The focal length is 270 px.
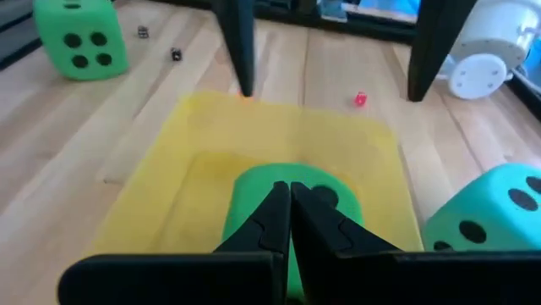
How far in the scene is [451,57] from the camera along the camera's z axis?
16.61 inches

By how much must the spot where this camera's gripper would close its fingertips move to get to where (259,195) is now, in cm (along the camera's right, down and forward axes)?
(-1.5, 0.5, 4.6)

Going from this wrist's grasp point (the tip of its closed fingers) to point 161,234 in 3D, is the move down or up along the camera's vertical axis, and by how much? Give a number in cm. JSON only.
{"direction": "down", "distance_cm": 4.6}

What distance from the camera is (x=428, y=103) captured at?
0.400 metres

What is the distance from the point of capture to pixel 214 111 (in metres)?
0.316

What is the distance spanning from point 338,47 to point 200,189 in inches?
14.93

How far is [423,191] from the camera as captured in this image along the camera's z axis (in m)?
0.284

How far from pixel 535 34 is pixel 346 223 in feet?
1.606

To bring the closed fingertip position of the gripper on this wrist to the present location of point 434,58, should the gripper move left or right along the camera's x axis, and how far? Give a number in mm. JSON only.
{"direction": "right", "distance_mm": 63}

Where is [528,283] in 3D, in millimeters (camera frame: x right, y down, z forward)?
(35, 17, 37)

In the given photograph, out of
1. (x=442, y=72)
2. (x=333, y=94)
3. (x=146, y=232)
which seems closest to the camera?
(x=146, y=232)

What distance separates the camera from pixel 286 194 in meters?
0.093

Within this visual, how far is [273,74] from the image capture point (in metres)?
0.405

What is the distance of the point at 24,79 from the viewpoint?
333 mm

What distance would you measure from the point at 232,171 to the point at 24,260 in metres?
0.168

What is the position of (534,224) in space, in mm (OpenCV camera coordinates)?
(165, 44, 168)

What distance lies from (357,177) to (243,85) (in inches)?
7.37

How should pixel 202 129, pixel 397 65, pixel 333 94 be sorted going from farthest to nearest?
pixel 397 65 > pixel 333 94 > pixel 202 129

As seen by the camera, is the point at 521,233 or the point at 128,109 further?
the point at 128,109

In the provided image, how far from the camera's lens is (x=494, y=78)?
0.387m

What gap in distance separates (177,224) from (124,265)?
203 mm

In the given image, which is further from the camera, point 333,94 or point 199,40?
point 199,40

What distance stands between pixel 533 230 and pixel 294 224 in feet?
0.563

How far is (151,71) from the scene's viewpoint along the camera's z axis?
0.375m

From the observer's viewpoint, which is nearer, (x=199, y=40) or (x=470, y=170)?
(x=470, y=170)

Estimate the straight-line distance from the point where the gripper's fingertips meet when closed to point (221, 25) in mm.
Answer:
86

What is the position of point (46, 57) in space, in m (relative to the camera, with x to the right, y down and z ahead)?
(-0.300, -0.129, 0.371)
